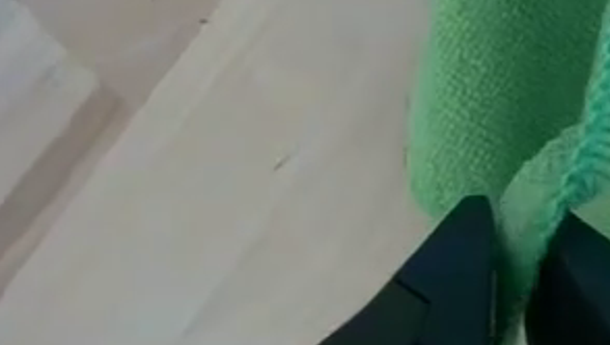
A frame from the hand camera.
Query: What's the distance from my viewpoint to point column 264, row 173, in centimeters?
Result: 17.9 cm
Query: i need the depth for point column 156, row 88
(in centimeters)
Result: 18.6 cm
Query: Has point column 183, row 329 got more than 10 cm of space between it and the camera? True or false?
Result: true
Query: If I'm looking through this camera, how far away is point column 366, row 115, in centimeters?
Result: 16.6 cm
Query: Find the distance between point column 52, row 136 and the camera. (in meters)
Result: 0.201 m
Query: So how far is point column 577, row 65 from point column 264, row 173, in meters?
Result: 0.084 m
